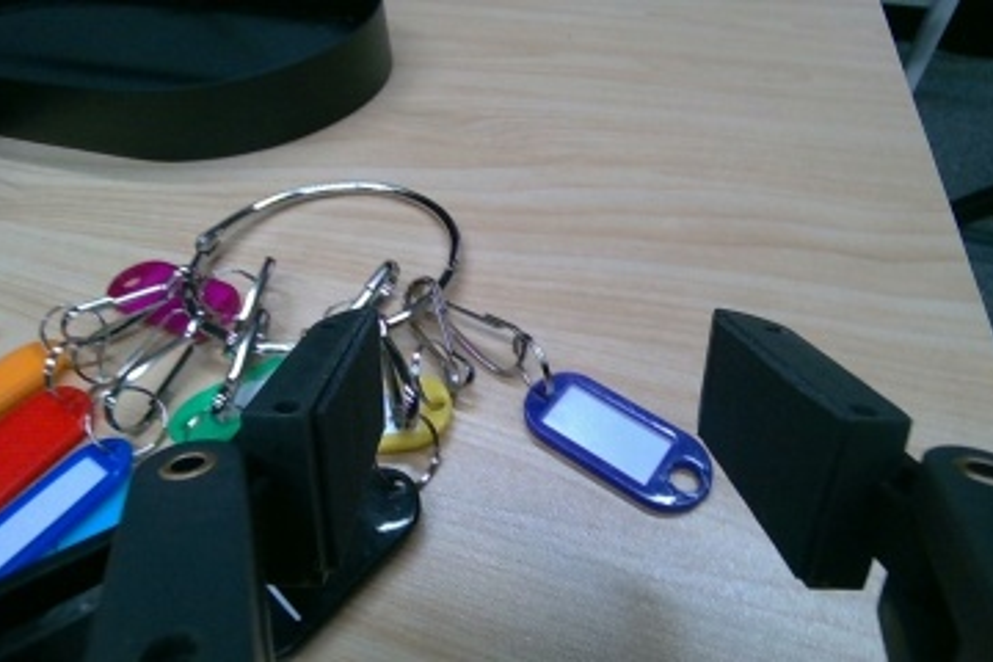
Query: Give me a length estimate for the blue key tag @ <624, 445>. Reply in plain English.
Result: I'd guess 46 millimetres.
